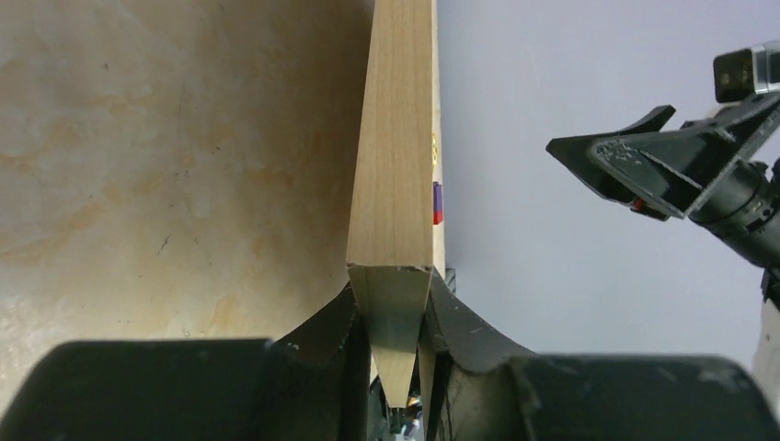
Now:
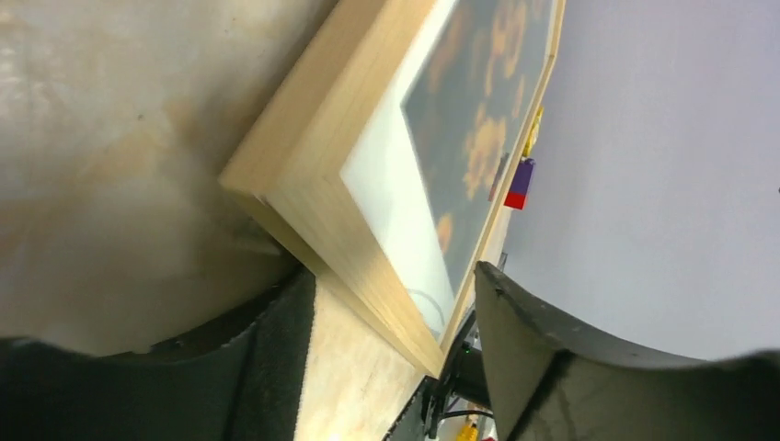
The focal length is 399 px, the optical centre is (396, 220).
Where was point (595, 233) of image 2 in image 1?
[516, 234]
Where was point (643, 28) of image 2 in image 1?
[501, 62]
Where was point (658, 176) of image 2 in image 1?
[549, 175]
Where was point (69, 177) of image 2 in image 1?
[54, 231]
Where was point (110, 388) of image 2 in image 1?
on the gripper
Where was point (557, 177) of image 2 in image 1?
[472, 194]
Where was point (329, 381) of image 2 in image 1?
hidden
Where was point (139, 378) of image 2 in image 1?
on the gripper
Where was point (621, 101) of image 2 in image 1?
[502, 121]
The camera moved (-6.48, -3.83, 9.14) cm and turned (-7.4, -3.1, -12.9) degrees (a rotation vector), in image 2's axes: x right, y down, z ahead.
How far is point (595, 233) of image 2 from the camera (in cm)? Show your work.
Same point in image 1: (516, 234)
Lens distortion: small
Without the rotation = (516, 234) rotated by (7.4, 3.1, 12.9) degrees = (539, 212)
Disparity in x = 539 - 595 = -56 px
Pixels from centre = 539 - 396 = 143 px
Depth = (focal length * move right - pixels from centre * move ahead) / disparity = (399 * (-6.48) - 143 * 9.14) / (-56) = (-2585.52 - 1307.02) / (-56) = -3892.54 / (-56) = 69.5 cm
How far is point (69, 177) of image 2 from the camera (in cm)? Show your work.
Same point in image 1: (54, 231)
Lens distortion: small
Without the rotation = (54, 231) rotated by (7.4, 3.1, 12.9) degrees = (96, 108)
Disparity in y = 108 - 177 = -69 px
Pixels from centre = 108 - 220 = -112 px
Depth = (focal length * move down - pixels from centre * move ahead) / disparity = (399 * (-3.83) - (-112) * 9.14) / (-69) = (-1528.17 - (-1023.68)) / (-69) = -504.49 / (-69) = 7.3 cm
